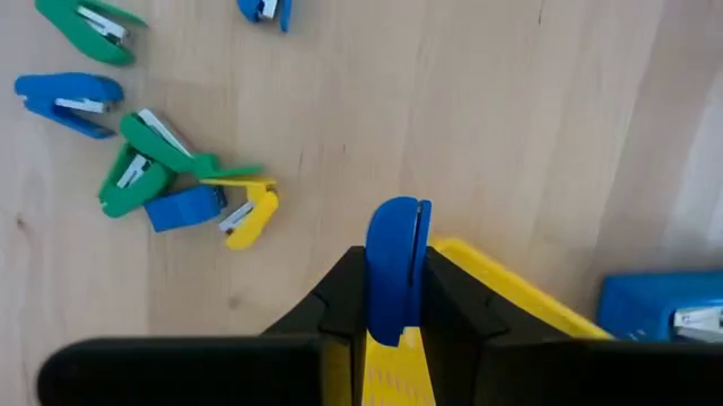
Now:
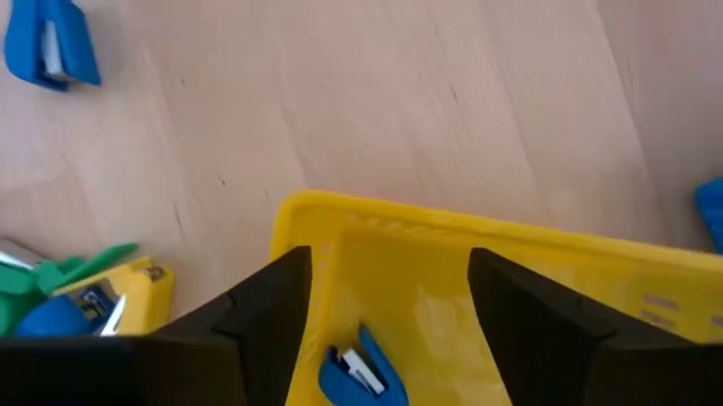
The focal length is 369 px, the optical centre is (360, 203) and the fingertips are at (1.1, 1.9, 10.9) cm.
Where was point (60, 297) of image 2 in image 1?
[208, 187]
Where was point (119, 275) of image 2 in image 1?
[254, 188]
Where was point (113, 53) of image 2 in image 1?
[304, 15]
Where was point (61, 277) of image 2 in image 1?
[212, 172]
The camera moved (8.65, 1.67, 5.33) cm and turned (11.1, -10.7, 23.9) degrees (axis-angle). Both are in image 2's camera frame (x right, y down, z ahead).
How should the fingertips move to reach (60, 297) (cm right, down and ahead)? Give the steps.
Match in image 1: (208, 187)
Lens distortion: small
Without the rotation = (208, 187) rotated by (-11.1, 10.7, -23.9) degrees = (300, 304)
Parallax in x = 300 - 60 = 240 px
Pixels from centre = 300 - 360 = -60 px
Depth = (focal length * move right - pixels from centre * move ahead) / parallax = (369 * 8.65 - (-60) * 5.33) / 240 = (3191.85 - (-319.8)) / 240 = 3511.65 / 240 = 14.6 cm
Right of the camera ≈ -12.0 cm
Down from the camera ≈ 3.8 cm
From the fingertips = (right, down, depth) - fingertips = (-12.0, 3.8, 14.6) - (1.1, 1.9, 10.9) = (-13.1, 1.9, 3.7) cm
Between the fingers? no
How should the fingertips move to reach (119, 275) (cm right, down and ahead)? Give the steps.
Match in image 1: (254, 188)
Lens distortion: small
Without the rotation = (254, 188) rotated by (-11.1, 10.7, -23.9) degrees = (340, 287)
Parallax in x = 340 - 119 = 221 px
Pixels from centre = 340 - 360 = -20 px
Depth = (focal length * move right - pixels from centre * move ahead) / parallax = (369 * 8.65 - (-20) * 5.33) / 221 = (3191.85 - (-106.6)) / 221 = 3298.45 / 221 = 14.9 cm
Right of the camera ≈ -9.9 cm
Down from the camera ≈ 3.0 cm
From the fingertips = (right, down, depth) - fingertips = (-9.9, 3.0, 14.9) - (1.1, 1.9, 10.9) = (-11.0, 1.1, 4.0) cm
Between the fingers? no
